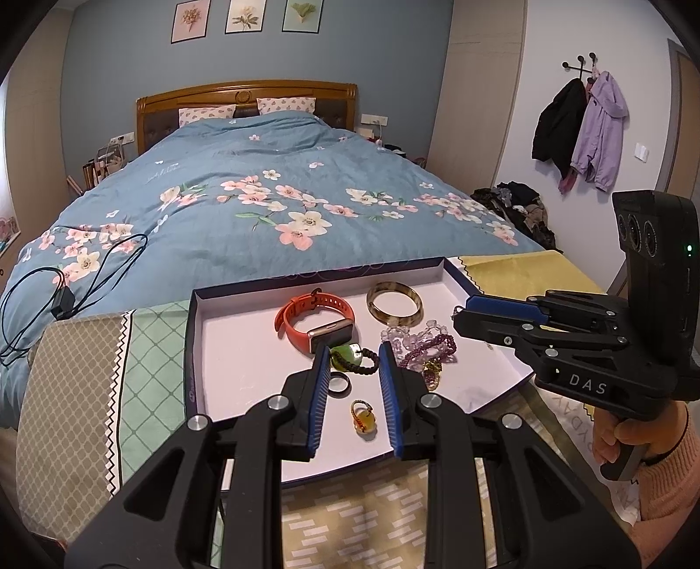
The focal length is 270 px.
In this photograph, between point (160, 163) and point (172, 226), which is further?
point (160, 163)

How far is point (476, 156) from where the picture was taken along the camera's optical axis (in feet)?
6.226

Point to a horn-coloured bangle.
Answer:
(371, 306)

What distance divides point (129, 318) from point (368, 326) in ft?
0.859

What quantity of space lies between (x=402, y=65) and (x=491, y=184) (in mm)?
1328

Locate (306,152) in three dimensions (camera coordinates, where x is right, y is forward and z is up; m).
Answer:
(-0.225, 1.198, 0.628)

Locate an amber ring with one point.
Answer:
[362, 420]

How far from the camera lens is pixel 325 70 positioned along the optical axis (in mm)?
1681

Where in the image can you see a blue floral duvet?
(285, 197)

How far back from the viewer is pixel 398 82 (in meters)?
1.909

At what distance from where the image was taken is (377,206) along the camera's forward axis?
77.0 cm

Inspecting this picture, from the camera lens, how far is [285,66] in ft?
5.107

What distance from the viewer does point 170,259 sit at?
0.385 metres

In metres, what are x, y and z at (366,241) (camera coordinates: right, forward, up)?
(0.027, 0.538, 0.081)

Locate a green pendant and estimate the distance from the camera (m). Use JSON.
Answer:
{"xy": [347, 354], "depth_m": 0.124}

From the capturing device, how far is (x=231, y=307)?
25.1 cm

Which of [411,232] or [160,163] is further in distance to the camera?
[160,163]

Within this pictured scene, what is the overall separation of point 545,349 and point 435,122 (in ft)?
9.075

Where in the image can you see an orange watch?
[315, 321]

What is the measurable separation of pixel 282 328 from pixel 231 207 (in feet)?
1.287

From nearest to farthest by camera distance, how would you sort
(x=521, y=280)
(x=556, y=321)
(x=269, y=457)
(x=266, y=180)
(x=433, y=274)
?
(x=269, y=457)
(x=556, y=321)
(x=433, y=274)
(x=521, y=280)
(x=266, y=180)

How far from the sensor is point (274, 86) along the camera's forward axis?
5.220 feet

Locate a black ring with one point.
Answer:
[330, 385]
